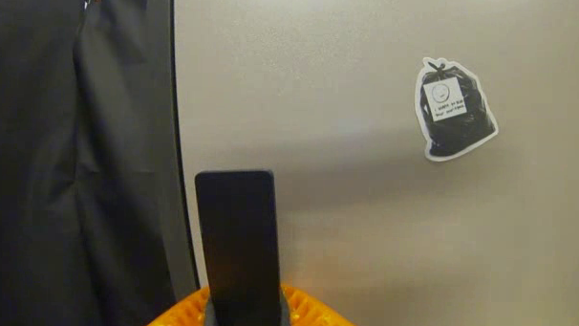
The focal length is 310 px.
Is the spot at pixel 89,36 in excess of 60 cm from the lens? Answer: yes
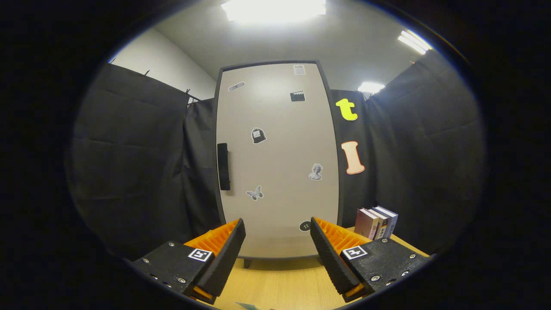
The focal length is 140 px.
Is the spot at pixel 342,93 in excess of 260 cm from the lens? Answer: no
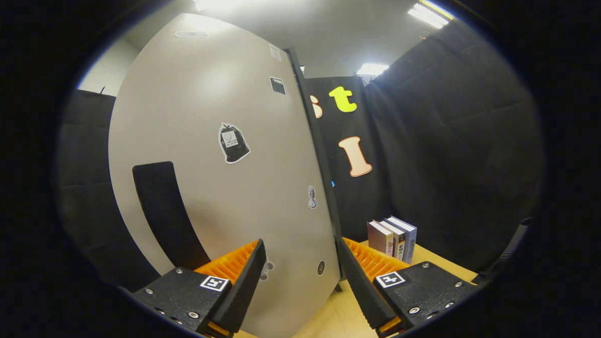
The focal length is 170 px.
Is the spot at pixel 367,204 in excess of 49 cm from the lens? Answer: yes
